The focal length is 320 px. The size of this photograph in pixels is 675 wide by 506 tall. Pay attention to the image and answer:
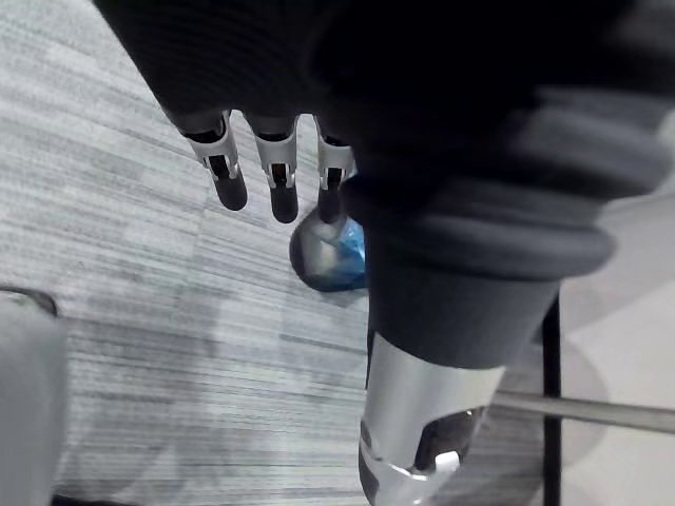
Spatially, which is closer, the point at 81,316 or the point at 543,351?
the point at 81,316

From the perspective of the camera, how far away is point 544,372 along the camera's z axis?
3.340ft

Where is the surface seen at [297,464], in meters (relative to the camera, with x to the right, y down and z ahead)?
(-0.091, 0.376, 0.597)

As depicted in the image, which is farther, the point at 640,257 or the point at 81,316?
the point at 640,257

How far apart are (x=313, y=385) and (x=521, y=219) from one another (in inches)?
25.34

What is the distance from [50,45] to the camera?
1.603ft

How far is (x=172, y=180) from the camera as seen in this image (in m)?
0.555

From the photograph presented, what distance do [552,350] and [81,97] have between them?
1.333 m

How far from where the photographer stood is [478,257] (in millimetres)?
47

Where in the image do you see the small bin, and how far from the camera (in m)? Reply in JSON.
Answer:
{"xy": [329, 254], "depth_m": 0.624}

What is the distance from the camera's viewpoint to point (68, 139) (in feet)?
1.596

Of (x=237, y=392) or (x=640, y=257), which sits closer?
(x=237, y=392)

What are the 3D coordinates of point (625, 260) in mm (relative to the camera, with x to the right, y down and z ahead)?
(854, -9, 970)

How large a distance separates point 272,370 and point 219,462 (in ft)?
0.535

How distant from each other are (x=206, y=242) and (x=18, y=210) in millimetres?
249

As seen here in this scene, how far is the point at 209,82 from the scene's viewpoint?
0.082 m

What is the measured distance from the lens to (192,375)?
52.9 centimetres

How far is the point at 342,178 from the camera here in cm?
16.3
